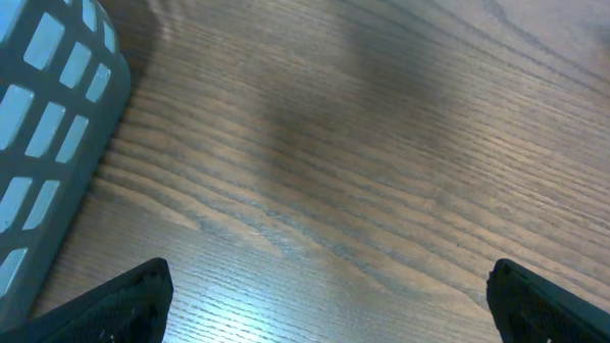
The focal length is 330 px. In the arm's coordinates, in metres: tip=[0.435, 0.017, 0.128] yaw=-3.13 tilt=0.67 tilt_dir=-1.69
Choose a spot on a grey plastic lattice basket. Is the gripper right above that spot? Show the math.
Grey plastic lattice basket: at (64, 70)
Spot straight below the gripper: (305, 248)
Offset right in the image ≈ -0.120 m
Offset up in the image ≈ 0.084 m
Image right, in the arm's axes = (cos(yaw), sin(yaw)) = (cos(-3.13), sin(-3.13)) = (-1.000, -0.012)
Image up, in the arm's axes = (-sin(yaw), cos(yaw)) = (0.012, -1.000)
Move = offset right × image right + offset up × image up = -0.120 × (-1.000, -0.012) + 0.084 × (0.012, -1.000) = (0.121, -0.083) m
Target = tip + move = (0.435, 0.017) + (0.121, -0.083) = (0.556, -0.066) m
Length of the move = √(0.121² + (-0.083)²) = 0.147 m
Lined up (within 0.02 m)? 0.147 ≥ 0.02, so no
